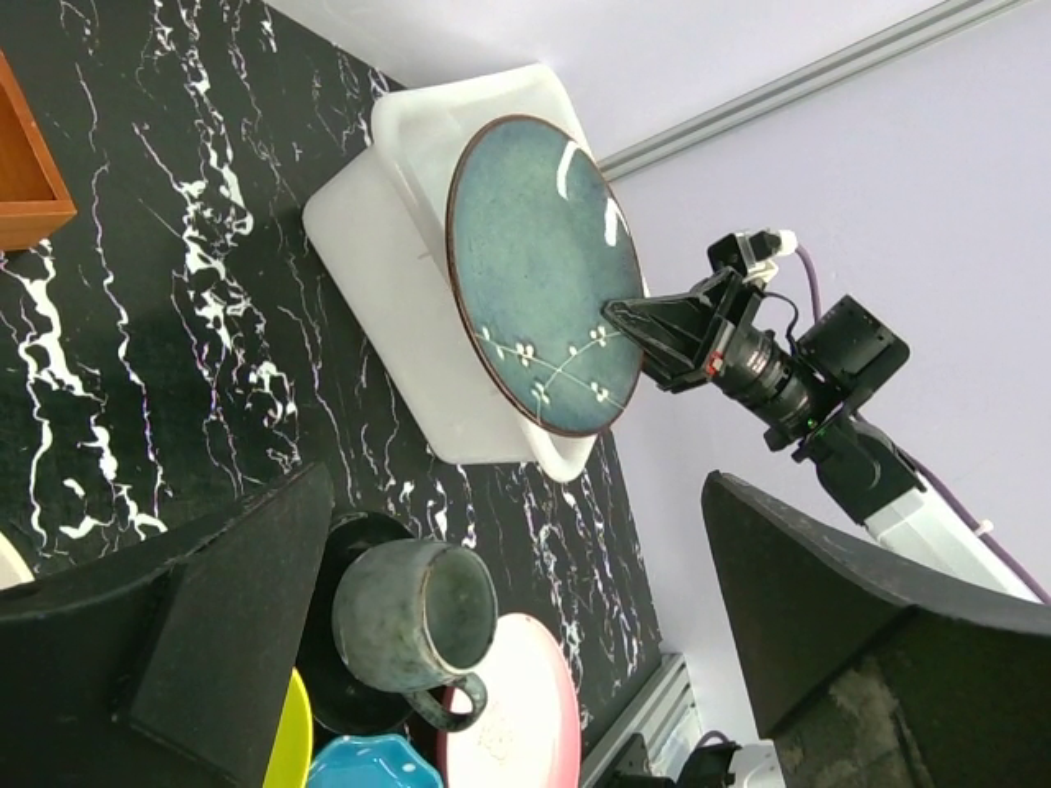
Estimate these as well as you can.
Comparing how far the small yellow bowl and the grey-blue plate at pixel (537, 238) are from the camera, the farther is the grey-blue plate.
The grey ceramic mug has a width of 10.3 centimeters.
distance from the black saucer at pixel (348, 706) to the grey ceramic mug at pixel (414, 606) is roughly 9.5 centimeters
